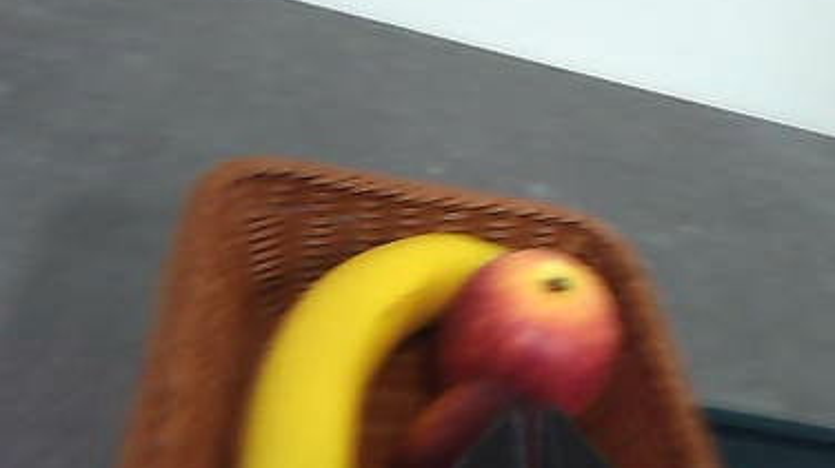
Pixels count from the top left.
Coming at the banana from the side opposite the gripper: is that from the right or left in the image? -> Left
If the image were spun a whole turn in its own plane, would the banana lie to the right or left of the red apple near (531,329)? -> Left
